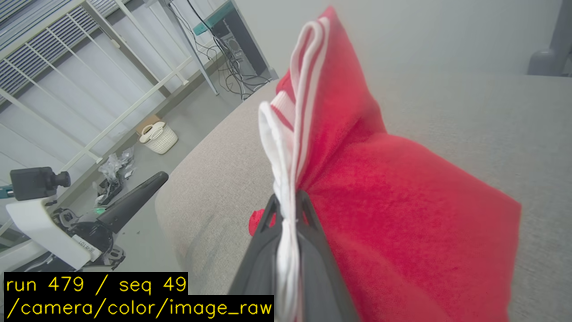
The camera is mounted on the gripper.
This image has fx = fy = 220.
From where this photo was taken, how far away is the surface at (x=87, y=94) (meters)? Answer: 1.55m
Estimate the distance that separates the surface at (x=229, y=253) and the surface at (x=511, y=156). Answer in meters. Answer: 0.34m
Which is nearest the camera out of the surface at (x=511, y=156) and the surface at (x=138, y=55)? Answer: the surface at (x=511, y=156)
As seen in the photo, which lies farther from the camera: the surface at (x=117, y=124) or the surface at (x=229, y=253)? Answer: the surface at (x=117, y=124)
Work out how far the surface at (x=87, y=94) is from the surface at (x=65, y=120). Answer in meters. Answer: 0.24m
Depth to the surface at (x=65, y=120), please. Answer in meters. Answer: 1.51m
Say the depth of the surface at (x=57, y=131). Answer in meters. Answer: 1.50m
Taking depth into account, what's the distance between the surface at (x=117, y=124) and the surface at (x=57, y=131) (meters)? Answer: 0.37m
